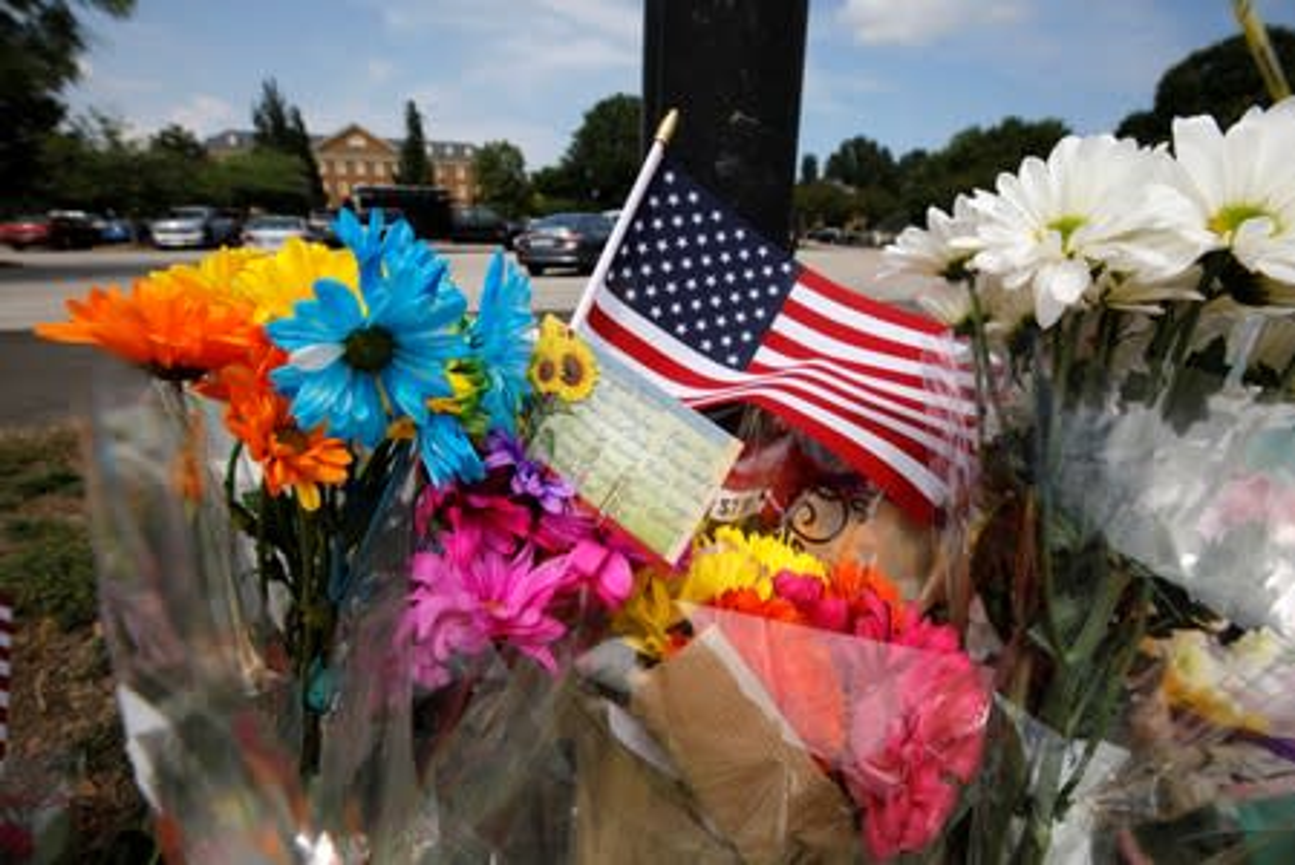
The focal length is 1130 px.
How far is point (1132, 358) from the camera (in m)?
0.376
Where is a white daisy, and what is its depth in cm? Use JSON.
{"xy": [1085, 223], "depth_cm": 35.6}
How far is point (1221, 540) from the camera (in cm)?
33.8
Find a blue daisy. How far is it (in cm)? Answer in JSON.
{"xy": [370, 344], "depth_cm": 34.1}
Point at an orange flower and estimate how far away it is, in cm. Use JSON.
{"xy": [157, 327], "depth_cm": 34.3}
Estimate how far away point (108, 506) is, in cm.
33.4
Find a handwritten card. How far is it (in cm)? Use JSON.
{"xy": [638, 457], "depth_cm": 43.2}
